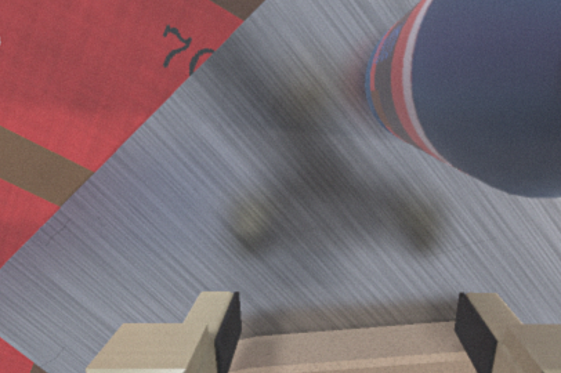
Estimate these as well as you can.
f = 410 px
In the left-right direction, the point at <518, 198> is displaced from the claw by 0.068 m right.
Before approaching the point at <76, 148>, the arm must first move 0.099 m left and 0.049 m up.
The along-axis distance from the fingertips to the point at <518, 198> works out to 0.034 m.
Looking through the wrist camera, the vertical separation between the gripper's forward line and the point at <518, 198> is 0.030 m up.
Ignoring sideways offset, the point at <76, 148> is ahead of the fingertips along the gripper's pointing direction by 0.034 m.
